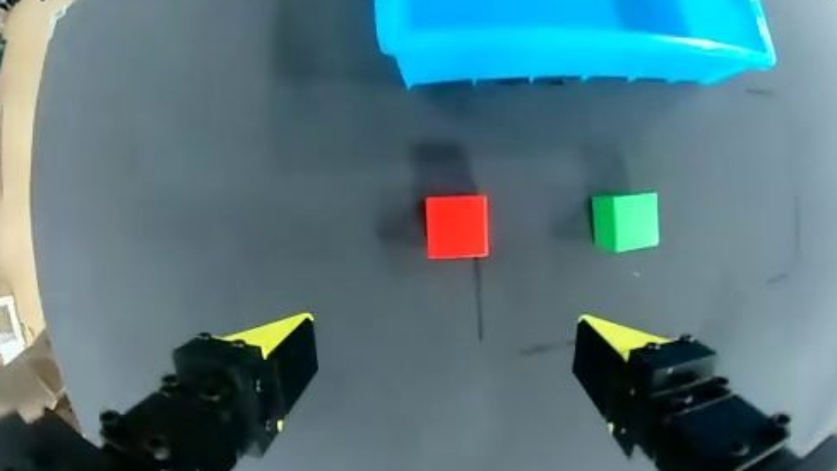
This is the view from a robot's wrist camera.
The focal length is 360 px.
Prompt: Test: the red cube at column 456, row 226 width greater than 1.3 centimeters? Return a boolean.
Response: True

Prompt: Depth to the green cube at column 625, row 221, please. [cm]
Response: 17.2

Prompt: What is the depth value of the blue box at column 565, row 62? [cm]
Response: 17.0

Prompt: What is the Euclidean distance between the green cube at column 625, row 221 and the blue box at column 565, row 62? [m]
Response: 0.089

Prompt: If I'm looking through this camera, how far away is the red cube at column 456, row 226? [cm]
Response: 17.1

